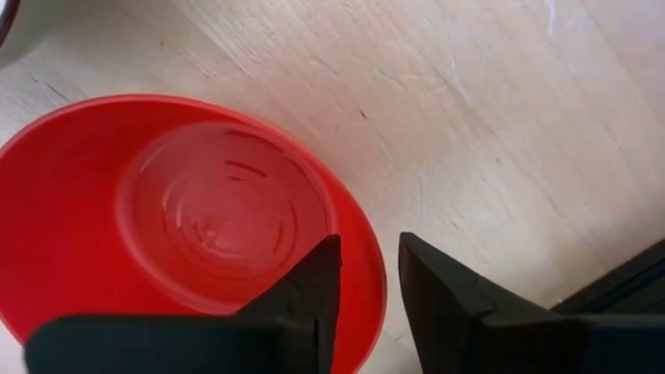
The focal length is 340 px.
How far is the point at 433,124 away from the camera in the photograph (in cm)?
12.6

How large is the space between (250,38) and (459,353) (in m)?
0.113

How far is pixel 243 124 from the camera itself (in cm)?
12.0

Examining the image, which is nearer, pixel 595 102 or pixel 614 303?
pixel 595 102

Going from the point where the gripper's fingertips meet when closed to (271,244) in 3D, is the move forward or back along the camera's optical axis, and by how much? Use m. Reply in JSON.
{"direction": "forward", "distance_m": 0.029}

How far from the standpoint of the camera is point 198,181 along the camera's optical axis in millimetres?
130

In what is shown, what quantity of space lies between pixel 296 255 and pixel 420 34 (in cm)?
9.5

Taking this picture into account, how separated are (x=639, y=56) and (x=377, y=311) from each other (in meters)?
0.126

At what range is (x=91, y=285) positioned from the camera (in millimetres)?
126

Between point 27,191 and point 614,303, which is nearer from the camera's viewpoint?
point 27,191

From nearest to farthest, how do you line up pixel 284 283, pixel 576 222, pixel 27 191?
pixel 284 283, pixel 27 191, pixel 576 222

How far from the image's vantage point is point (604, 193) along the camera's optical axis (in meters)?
0.134

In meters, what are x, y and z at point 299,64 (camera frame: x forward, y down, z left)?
(0.120, -0.044, 0.012)

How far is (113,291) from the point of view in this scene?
13.1cm

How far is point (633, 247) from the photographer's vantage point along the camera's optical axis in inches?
5.62

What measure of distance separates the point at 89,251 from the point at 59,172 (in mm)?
33

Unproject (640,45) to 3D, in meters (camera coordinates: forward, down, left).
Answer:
(0.113, -0.049, -0.104)

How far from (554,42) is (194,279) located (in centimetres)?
16.5

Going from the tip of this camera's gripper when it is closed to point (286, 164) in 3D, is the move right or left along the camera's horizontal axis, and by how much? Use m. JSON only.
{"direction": "left", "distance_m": 0.028}

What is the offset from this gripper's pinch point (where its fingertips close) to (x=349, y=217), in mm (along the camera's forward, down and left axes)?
(20, -7, 5)

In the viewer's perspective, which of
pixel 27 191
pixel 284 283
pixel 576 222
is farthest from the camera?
pixel 576 222

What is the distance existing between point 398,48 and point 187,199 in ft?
0.322

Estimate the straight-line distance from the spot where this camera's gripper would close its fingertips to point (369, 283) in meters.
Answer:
0.021

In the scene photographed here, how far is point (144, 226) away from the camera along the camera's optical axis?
0.136 metres

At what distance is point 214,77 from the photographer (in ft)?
0.402

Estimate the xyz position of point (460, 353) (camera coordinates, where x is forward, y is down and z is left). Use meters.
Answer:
(0.064, 0.032, -0.024)
